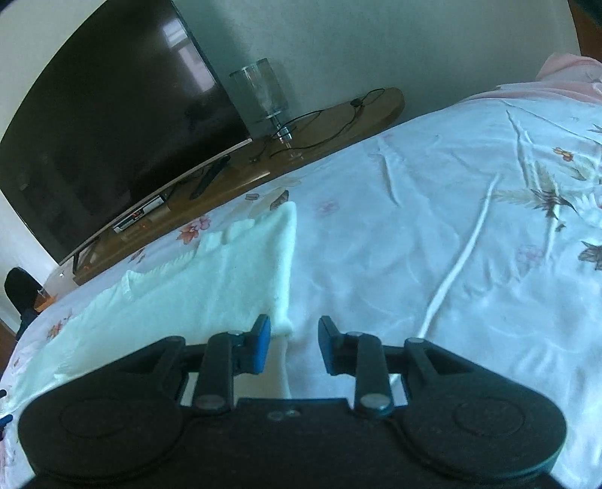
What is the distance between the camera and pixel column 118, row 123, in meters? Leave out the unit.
0.701
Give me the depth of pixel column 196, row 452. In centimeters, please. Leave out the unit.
4.1
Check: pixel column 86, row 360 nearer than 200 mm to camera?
no
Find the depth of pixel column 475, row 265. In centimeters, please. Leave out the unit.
16.4
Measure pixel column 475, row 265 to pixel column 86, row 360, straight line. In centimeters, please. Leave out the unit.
42.7
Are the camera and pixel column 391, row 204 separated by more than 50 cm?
no
